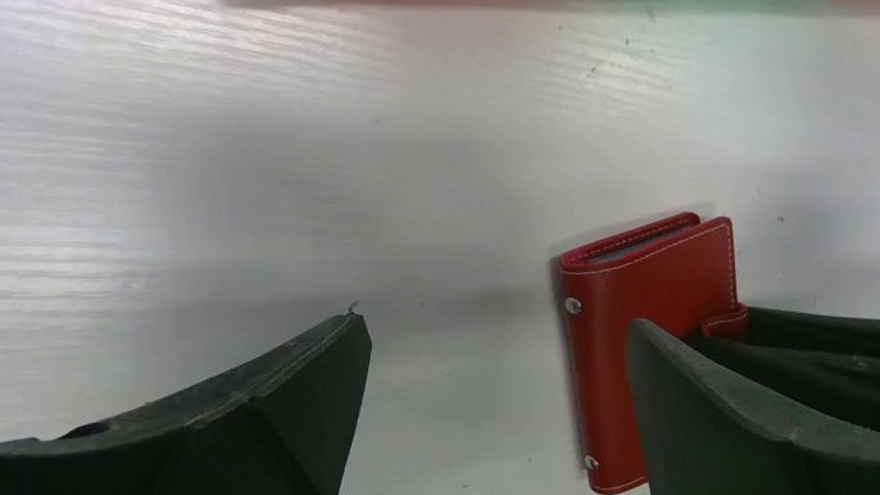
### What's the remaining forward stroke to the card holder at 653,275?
~5.2 centimetres

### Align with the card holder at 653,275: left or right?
Right

